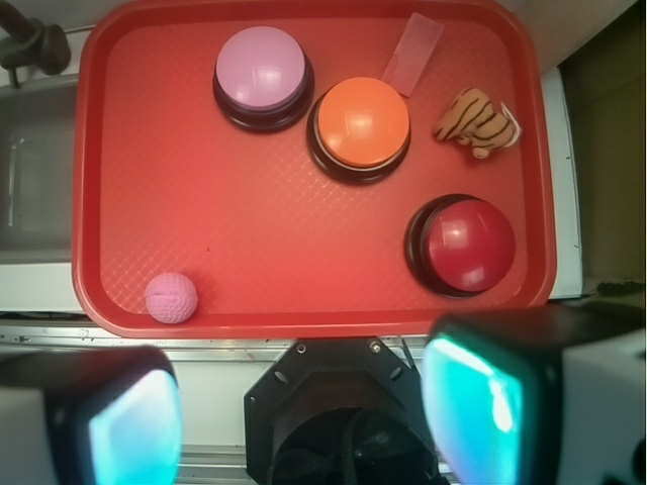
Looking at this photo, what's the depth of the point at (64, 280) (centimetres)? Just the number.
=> 30.8
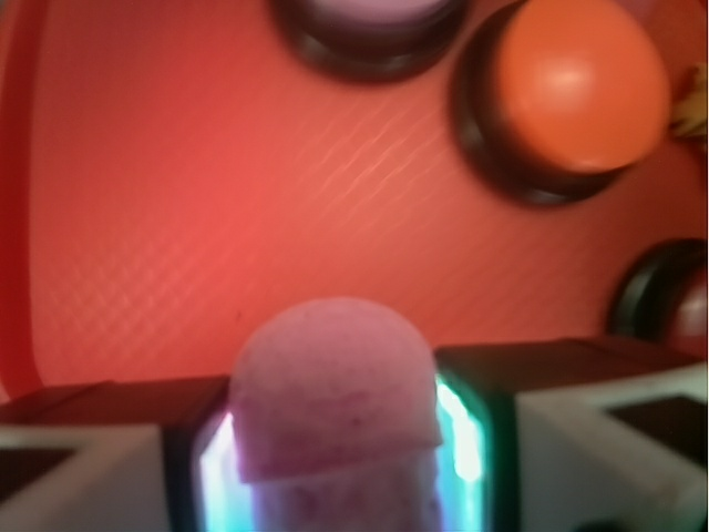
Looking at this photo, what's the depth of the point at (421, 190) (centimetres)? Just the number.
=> 17.1
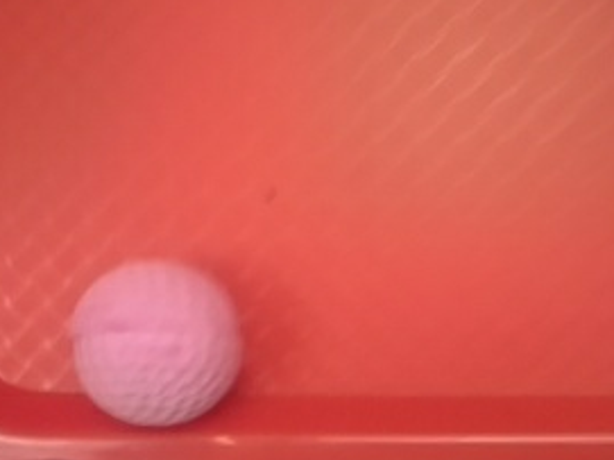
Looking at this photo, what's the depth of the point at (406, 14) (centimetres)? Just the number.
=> 22.3
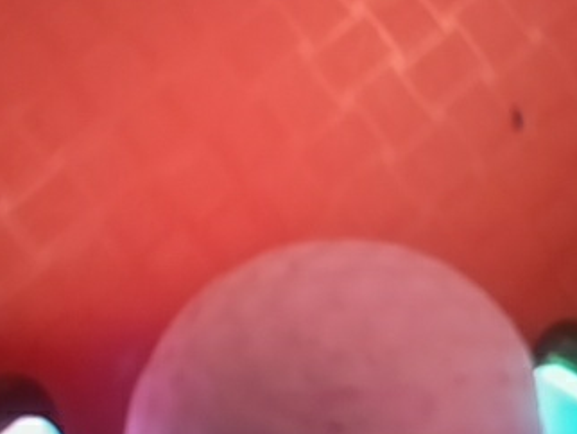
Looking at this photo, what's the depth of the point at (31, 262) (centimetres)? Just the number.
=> 9.1
